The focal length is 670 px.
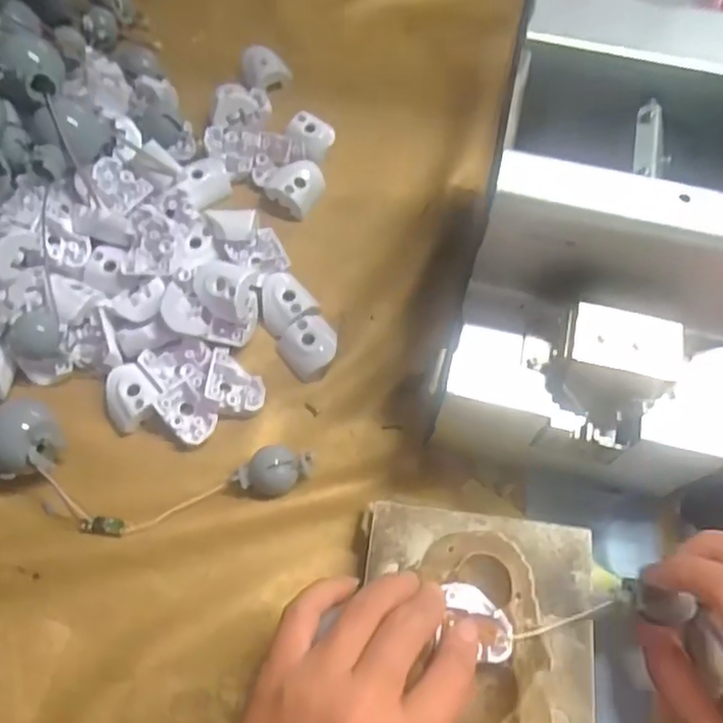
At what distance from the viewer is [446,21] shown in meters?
0.515

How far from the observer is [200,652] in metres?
0.310

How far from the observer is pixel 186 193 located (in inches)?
16.08

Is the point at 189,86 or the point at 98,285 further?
the point at 189,86

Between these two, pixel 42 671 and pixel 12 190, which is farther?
pixel 12 190

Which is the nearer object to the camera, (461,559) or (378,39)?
(461,559)

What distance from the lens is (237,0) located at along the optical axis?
0.529 m

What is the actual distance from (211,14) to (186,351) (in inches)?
11.90

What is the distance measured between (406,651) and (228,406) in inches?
6.40

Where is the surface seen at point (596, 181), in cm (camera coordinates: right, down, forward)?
(9.0, -6.9, 25.7)

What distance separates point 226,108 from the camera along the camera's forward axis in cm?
43.8

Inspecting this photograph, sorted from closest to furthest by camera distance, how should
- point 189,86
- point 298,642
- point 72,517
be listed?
point 298,642
point 72,517
point 189,86

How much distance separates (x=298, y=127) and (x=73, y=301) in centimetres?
18.7

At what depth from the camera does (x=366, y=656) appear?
24.2 centimetres

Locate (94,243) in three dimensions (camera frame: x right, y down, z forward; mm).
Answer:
(-157, -69, 393)

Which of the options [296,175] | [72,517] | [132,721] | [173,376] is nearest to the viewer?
[132,721]

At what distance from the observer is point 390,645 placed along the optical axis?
24.3 cm

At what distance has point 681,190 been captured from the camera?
25.3 cm

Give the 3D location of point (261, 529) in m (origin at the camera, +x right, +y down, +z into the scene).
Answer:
(-0.050, 0.083, 0.331)

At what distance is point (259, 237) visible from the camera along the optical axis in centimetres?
40.5

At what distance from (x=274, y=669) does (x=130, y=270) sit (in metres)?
0.234

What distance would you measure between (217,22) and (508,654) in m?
0.481

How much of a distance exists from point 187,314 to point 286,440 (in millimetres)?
86
